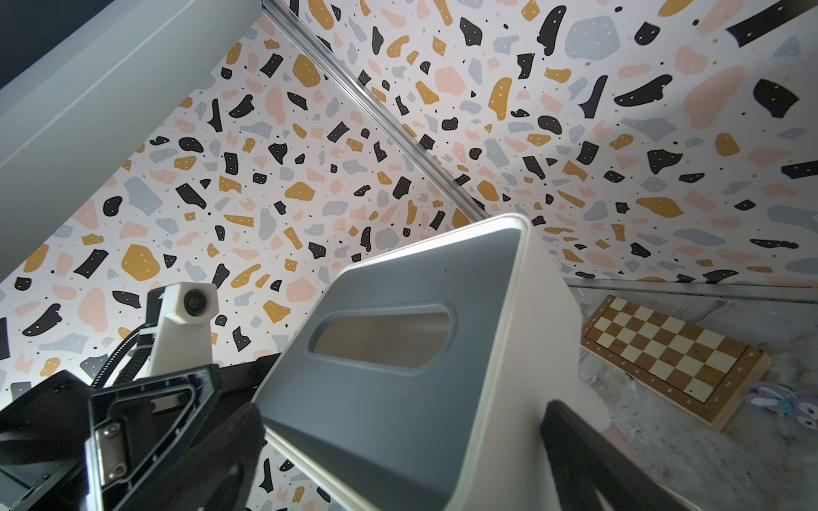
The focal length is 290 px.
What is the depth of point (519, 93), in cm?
46.4
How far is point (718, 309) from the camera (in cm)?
48.4
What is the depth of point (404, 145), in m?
0.71
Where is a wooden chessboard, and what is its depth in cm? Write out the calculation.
Location: (691, 364)
Edge pixels: (650, 388), (690, 323)
Size in pixels = sqrt((690 - 650)^2 + (388 - 323)^2) = 76 px
Physical size: about 12.3 cm
Depth = focal length * physical size / size in pixels = 290 * 12.3 / 76 = 46.9 cm
